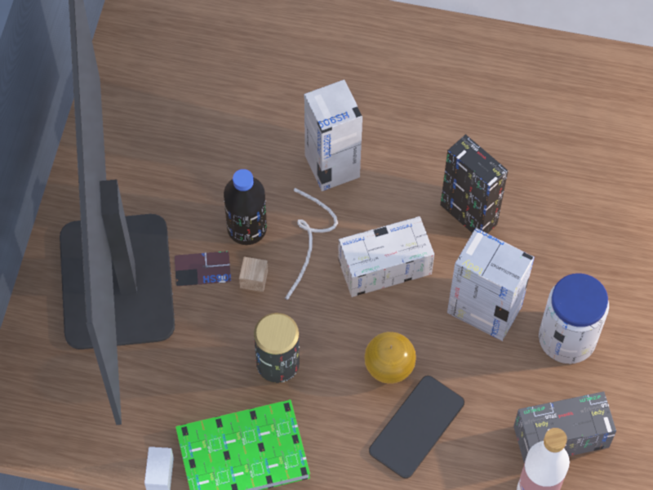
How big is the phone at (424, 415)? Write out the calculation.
True size ~ 15.7 cm
Edges: (386, 466), (447, 386)
Apparent size = sqrt((447 - 386)**2 + (466 - 386)**2) = 101 px
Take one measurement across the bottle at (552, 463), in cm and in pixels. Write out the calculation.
True size ~ 5.9 cm
Edges: (527, 455), (567, 469)
Apparent size = sqrt((567 - 527)**2 + (469 - 455)**2) = 42 px
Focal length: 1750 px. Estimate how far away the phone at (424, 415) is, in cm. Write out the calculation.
Depth = focal length * true size / apparent size = 1750 * 15.7 / 101 = 272.0 cm
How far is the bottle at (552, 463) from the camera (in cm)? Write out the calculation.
Depth = focal length * true size / apparent size = 1750 * 5.9 / 42 = 245.8 cm
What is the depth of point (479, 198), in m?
2.672
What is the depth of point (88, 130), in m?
2.411
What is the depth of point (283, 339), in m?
2.566
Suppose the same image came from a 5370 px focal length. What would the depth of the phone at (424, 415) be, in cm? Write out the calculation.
Depth = focal length * true size / apparent size = 5370 * 15.7 / 101 = 834.7 cm
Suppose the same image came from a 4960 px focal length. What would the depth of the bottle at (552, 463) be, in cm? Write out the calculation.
Depth = focal length * true size / apparent size = 4960 * 5.9 / 42 = 696.8 cm
